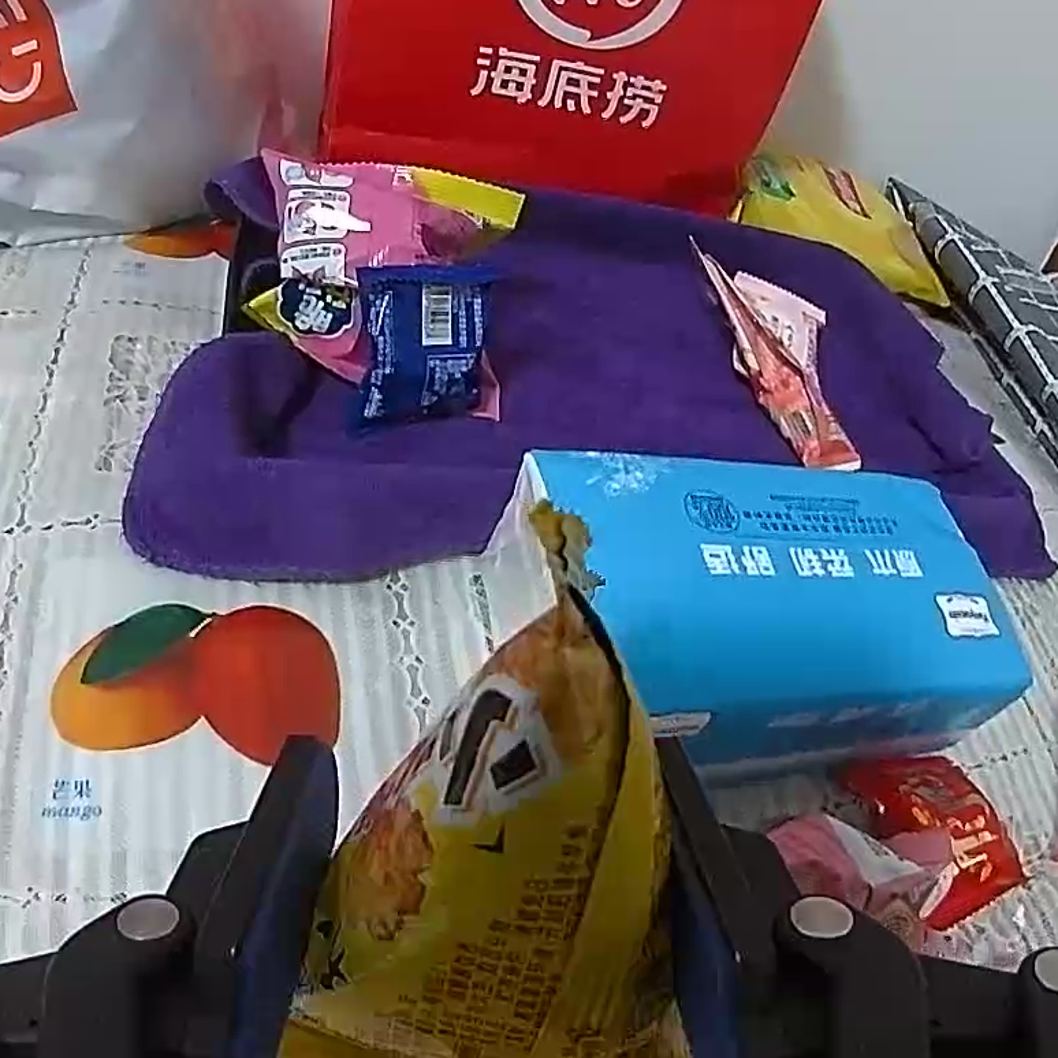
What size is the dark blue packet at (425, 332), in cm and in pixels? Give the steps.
Real size ≈ 5.4 cm
Endpoints: (425, 264), (425, 416)
Size in the image = 416 − 264 = 152 px
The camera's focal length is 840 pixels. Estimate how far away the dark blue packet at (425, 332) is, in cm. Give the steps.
Distance from the camera = focal length × real size ÷ size in the image = 840 × 5.4 ÷ 152 = 29.8 cm
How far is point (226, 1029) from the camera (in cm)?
6.4
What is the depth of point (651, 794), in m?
0.081
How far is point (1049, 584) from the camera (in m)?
0.339
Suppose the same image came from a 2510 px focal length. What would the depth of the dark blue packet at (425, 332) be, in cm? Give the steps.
Distance from the camera = focal length × real size ÷ size in the image = 2510 × 5.4 ÷ 152 = 89.2 cm
